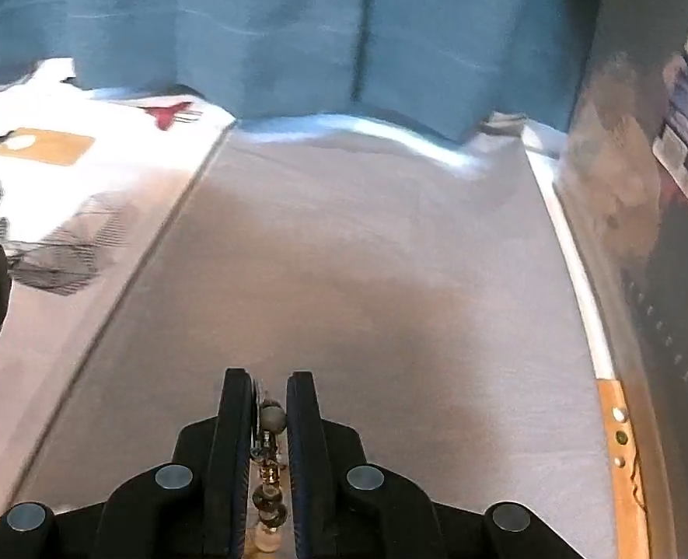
What depth does the camera see the surface at (18, 139) at?
a: 0.41 m
b: 0.69 m
Answer:
a
How far away does the surface at (28, 12) sit from the point where this was shot?
a: 0.21 m
b: 0.92 m
c: 1.91 m
d: 0.44 m
Answer:
d
Camera-to-surface at (305, 31) range?
a: 0.23 m
b: 0.39 m
c: 0.67 m
d: 1.15 m
Answer:
b
Tell me the distance between the surface at (385, 481) and the surface at (18, 139).
a: 0.52 m
b: 0.75 m
Answer:
a
Tell me the distance from the camera to the surface at (385, 481).
a: 0.16 m
b: 0.08 m
Answer:
b
For the log: distance between the surface at (617, 521) and the surface at (28, 12)?
a: 0.22 m
b: 1.47 m
c: 0.42 m
d: 0.79 m
Answer:
d
what is distance of the surface at (568, 310) to the camera
a: 0.24 m
b: 0.34 m
Answer:
b
